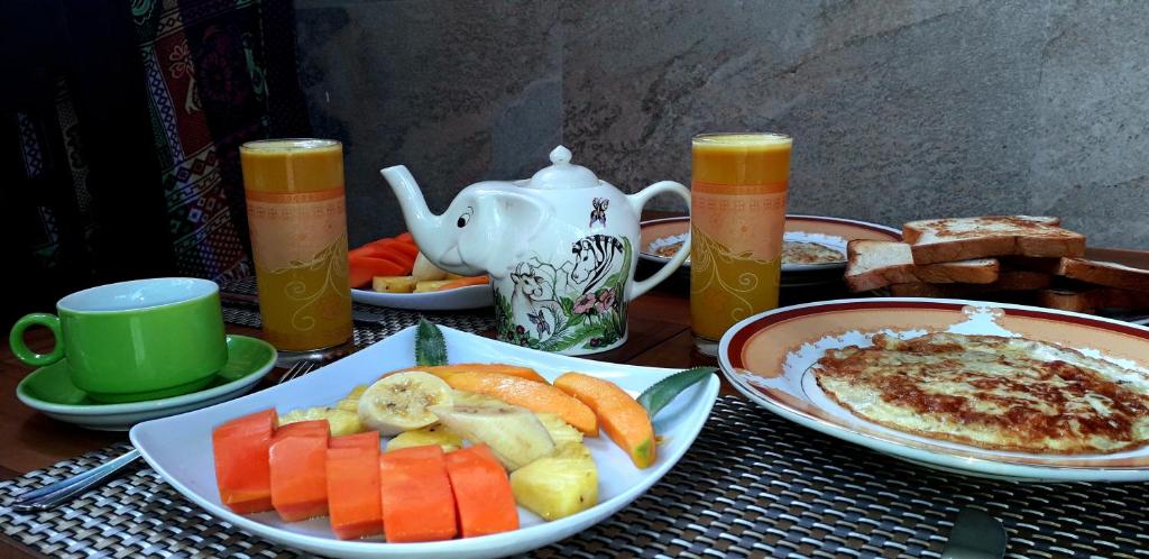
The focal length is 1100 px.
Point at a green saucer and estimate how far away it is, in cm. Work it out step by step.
Location: (122, 415)
Edges: (23, 402), (274, 365)
Apparent size = √((274 − 23)² + (402 − 365)²) = 254 px
Actual size ≈ 14.4 cm
Depth = focal length × actual size ÷ apparent size = 1100 × 14.4 ÷ 254 = 62.4 cm
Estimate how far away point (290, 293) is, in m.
0.719
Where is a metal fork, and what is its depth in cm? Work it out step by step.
Location: (108, 467)
Edges: (14, 509), (318, 362)
Apparent size = √((318 − 14)² + (509 − 362)²) = 338 px
Actual size ≈ 16.7 cm
Depth = focal length × actual size ÷ apparent size = 1100 × 16.7 ÷ 338 = 54.3 cm
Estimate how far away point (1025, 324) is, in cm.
69.9
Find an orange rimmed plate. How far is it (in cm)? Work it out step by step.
Location: (793, 232)
Edges: (641, 239), (901, 239)
Apparent size = 901 − 641 = 260 px
Actual size ≈ 23.2 cm
Depth = focal length × actual size ÷ apparent size = 1100 × 23.2 ÷ 260 = 98.2 cm
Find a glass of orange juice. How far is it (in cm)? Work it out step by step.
Location: (734, 228)
Edges: (714, 355), (748, 134)
Apparent size = √((748 − 714)² + (355 − 134)²) = 224 px
Actual size ≈ 14.6 cm
Depth = focal length × actual size ÷ apparent size = 1100 × 14.6 ÷ 224 = 71.7 cm
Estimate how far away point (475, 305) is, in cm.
82.7
